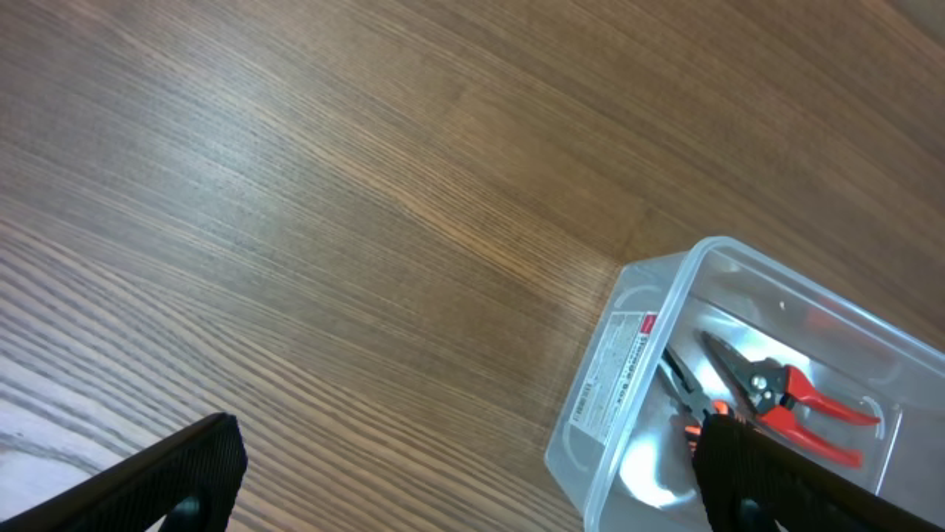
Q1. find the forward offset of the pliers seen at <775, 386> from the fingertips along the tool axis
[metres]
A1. Roughly 0.219 metres.

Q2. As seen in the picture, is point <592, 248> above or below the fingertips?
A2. Above.

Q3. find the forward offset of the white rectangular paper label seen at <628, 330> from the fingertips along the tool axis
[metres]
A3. Roughly 0.181 metres.

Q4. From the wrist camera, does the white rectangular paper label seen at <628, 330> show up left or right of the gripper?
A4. Right.

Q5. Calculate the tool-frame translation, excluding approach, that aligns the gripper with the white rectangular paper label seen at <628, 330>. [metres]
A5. Right by 0.097 metres; down by 0.095 metres.

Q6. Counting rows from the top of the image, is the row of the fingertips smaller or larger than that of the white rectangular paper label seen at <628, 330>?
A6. Larger.

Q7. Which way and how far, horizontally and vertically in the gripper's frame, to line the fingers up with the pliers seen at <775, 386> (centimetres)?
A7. Right by 23.4 centimetres; down by 17.1 centimetres.

